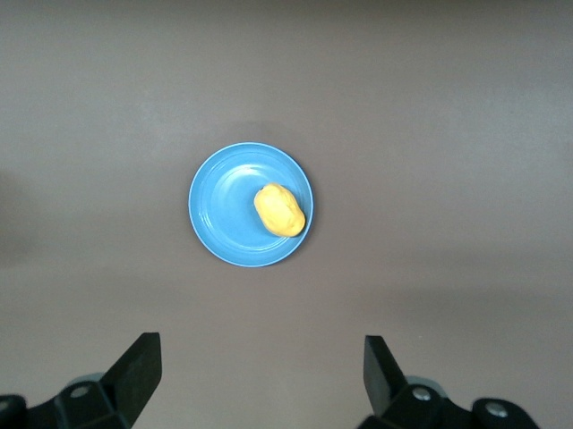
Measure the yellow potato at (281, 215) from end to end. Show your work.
Real span ≈ 8.8 cm
Edges: (265, 186), (293, 236)
Apparent span = √((293 − 265)² + (236 − 186)²) = 57 px
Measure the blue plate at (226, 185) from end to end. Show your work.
Real span ≈ 19.9 cm
Edges: (251, 142), (251, 266)
Apparent span = 266 − 142 = 124 px
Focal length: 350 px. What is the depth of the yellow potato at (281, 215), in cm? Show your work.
Depth = focal length × real span / apparent span = 350 × 8.8 / 57 = 54.0 cm
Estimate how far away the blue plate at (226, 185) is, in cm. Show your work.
Depth = focal length × real span / apparent span = 350 × 19.9 / 124 = 56.2 cm
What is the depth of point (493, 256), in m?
0.551
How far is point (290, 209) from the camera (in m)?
0.522
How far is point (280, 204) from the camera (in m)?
0.521
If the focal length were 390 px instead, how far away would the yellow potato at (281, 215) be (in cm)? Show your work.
Depth = focal length × real span / apparent span = 390 × 8.8 / 57 = 60.2 cm
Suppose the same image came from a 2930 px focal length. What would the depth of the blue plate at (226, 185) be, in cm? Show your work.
Depth = focal length × real span / apparent span = 2930 × 19.9 / 124 = 470.2 cm
